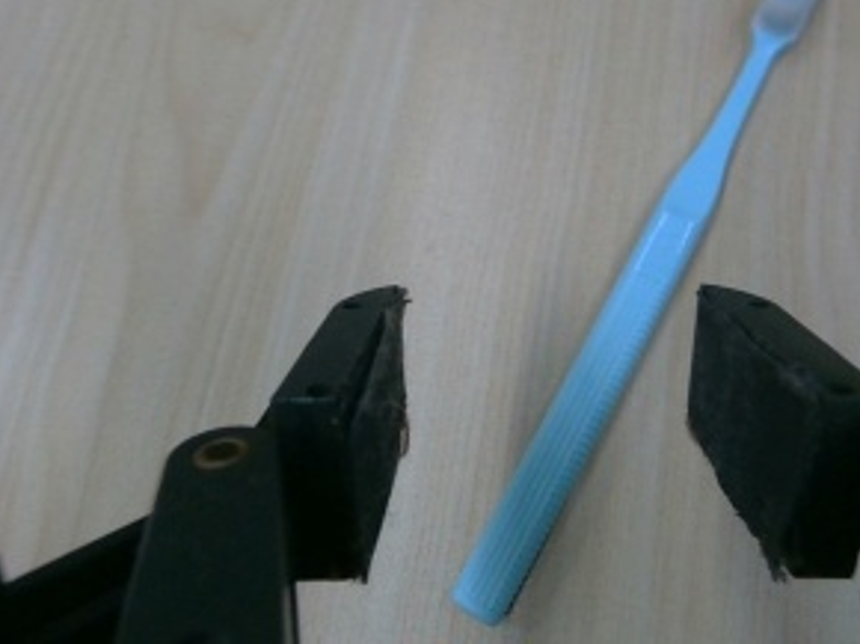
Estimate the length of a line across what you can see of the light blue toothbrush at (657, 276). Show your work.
Real span ≈ 1.3 cm
Edge pixels: (627, 261), (675, 286)
Span in the image = √((675 - 627)² + (286 - 261)²) = 54 px
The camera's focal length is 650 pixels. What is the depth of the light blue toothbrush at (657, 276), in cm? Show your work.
Distance from the camera = focal length · real span / span in the image = 650 · 1.3 / 54 = 15.6 cm
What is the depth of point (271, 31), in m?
0.194
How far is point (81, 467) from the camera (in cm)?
16.6
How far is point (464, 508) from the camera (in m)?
0.151
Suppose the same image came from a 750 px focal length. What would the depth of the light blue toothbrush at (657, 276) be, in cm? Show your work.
Distance from the camera = focal length · real span / span in the image = 750 · 1.3 / 54 = 18.1 cm
